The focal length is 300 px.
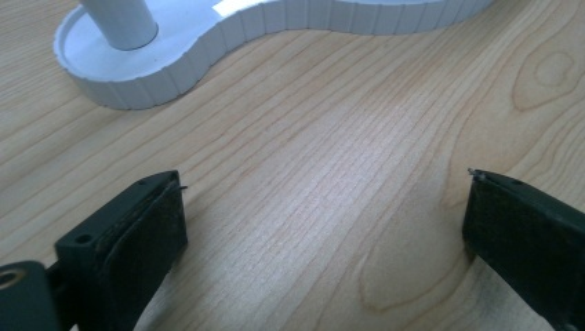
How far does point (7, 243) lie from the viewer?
9.5 centimetres

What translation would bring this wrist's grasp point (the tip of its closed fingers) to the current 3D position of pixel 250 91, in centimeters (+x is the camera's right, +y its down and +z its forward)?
(-2.7, -3.7, 0.8)

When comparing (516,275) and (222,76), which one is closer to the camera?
(516,275)

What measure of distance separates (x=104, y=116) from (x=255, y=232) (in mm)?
77

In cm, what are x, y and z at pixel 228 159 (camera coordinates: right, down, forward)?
(-2.3, -0.2, 10.8)

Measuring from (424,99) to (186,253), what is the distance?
10.5cm

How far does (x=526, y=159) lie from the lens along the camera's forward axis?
0.359 ft

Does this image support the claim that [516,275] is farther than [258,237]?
No

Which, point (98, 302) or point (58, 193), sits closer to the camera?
point (98, 302)

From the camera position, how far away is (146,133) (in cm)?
11.3

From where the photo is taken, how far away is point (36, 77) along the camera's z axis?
12.6cm

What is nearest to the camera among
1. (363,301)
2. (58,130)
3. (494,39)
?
(363,301)

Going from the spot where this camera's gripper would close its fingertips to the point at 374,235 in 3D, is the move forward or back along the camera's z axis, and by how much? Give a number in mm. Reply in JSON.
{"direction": "back", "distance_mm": 18}

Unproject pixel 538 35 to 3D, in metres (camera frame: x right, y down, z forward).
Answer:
(0.115, -0.061, 0.138)

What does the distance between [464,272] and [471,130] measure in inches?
2.15

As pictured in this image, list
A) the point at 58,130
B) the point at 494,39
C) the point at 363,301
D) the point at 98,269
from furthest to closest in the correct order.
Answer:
the point at 494,39
the point at 58,130
the point at 363,301
the point at 98,269

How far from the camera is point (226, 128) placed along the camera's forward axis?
0.114 meters

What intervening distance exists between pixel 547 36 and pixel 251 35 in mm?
136

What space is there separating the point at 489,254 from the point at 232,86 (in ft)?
0.343

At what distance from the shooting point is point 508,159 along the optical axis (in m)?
0.109

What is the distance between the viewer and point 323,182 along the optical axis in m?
0.104

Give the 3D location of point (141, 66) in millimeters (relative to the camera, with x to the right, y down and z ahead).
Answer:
(-55, -36, 109)

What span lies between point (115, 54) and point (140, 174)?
4.8 centimetres

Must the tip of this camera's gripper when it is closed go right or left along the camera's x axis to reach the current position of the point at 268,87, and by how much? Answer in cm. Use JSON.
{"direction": "left", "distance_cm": 2.0}

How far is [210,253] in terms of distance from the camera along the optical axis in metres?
0.093

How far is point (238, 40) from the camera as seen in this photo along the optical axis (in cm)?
13.0

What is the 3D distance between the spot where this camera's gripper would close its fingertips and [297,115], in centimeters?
2.8
